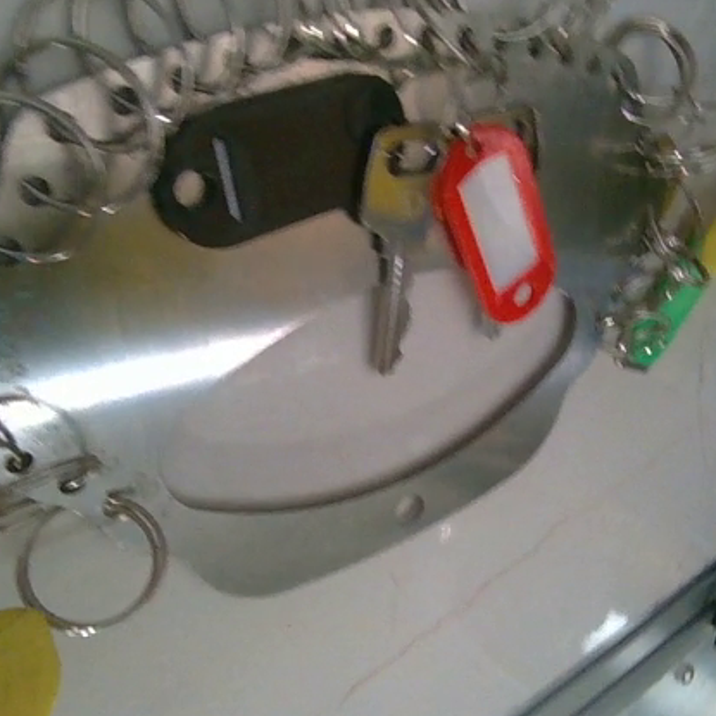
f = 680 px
If things can only be pushed leftward in the camera's view, which of the red tag at (494,218) or the black fob at (270,149) should be pushed to widen the gap between them? the black fob
Which horizontal direction in the camera image points from the red tag at (494,218) toward the green tag at (658,321): left or right? right
If two balls were rolled at equal speed straight from the camera, one to the metal key at (385,278) and one to the green tag at (658,321), which object would be hit later, the green tag at (658,321) or the metal key at (385,278)? the green tag
For the green tag at (658,321) to have a smaller x coordinate than the metal key at (385,278), which way must the x-axis increase across the image: right or left? left
Would the metal key at (385,278) need a longer hook than the green tag at (658,321) to pull it in to the camera? no
